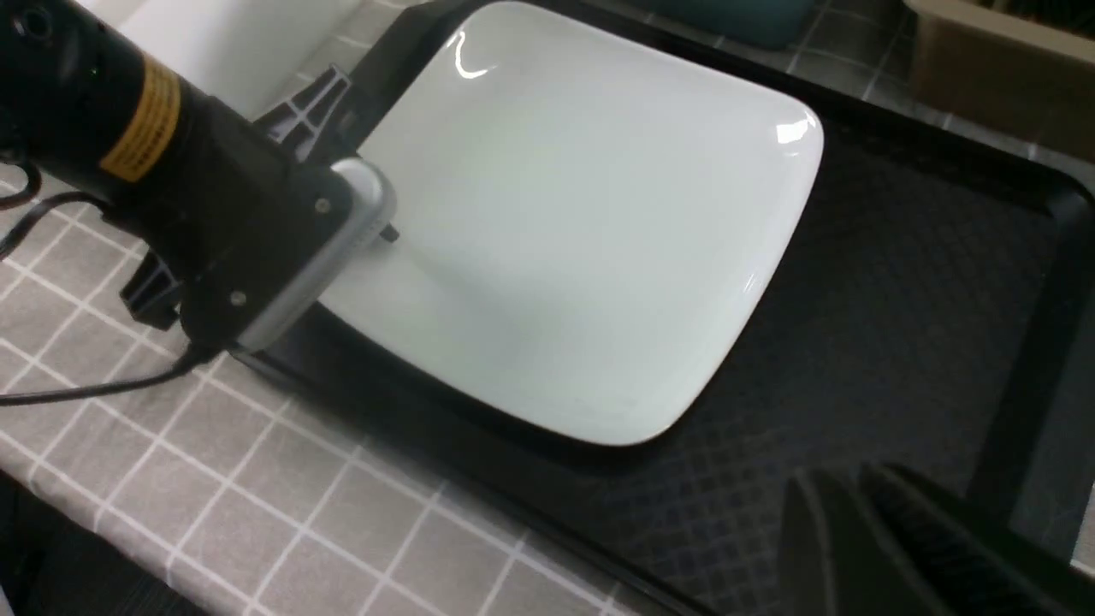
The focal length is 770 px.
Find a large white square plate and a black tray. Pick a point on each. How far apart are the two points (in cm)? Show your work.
Large white square plate: pixel (599, 168), depth: about 45.4 cm
Black tray: pixel (910, 358), depth: about 39.0 cm
Gap in the image plane: about 18.7 cm
Depth gap = 45.4 - 39.0 = 6.4 cm
Straight-line distance = sqrt(gap in the image plane^2 + depth gap^2) = sqrt(18.7^2 + 6.4^2) = 19.8 cm
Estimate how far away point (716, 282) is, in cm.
41.0
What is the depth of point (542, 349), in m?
0.407
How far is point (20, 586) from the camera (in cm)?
108.5
